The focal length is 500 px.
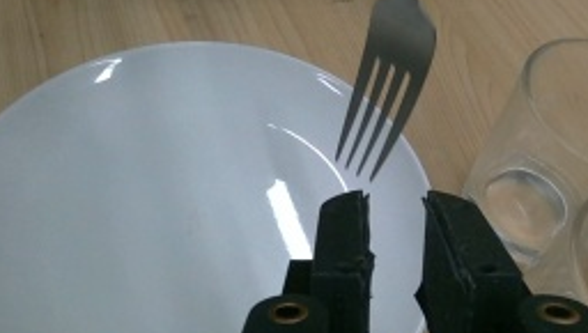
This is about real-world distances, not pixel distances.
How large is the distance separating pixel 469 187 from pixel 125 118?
0.172 m

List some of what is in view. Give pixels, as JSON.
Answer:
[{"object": "tines", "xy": [389, 76]}]

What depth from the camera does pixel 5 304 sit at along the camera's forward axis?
0.196 meters

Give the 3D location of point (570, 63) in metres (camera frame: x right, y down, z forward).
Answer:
(0.121, -0.045, 0.208)

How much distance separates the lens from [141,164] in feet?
0.795

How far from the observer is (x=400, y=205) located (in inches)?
8.87

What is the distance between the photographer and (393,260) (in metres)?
0.211

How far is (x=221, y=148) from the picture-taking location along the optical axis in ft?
0.824

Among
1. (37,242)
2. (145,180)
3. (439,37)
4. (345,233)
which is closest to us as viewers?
(345,233)

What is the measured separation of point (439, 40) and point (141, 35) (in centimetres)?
18.4

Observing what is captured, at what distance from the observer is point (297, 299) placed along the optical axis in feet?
0.233

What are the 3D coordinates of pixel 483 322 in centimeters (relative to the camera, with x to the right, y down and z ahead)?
(2.9, 2.4, 7.1)

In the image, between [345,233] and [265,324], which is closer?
[265,324]

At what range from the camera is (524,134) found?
18.5cm

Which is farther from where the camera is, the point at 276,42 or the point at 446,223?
the point at 276,42

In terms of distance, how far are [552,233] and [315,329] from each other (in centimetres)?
21.1

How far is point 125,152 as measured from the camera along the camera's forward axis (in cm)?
24.4

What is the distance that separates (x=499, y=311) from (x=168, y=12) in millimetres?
293
